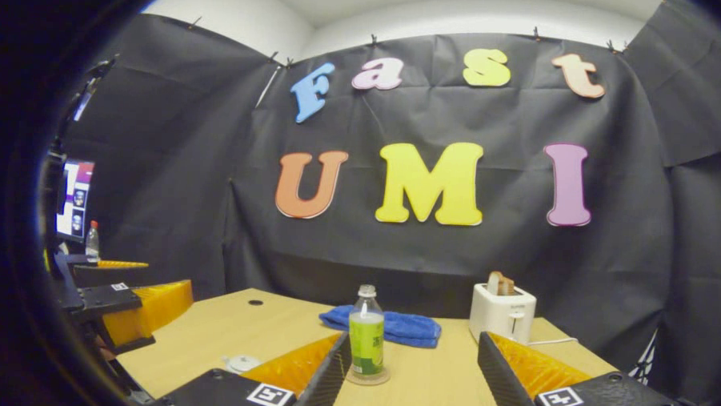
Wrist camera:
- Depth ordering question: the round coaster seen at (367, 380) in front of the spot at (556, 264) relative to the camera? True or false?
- true
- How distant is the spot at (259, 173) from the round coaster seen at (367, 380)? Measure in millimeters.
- My estimate is 1096 millimeters.
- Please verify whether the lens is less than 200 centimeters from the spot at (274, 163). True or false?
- true
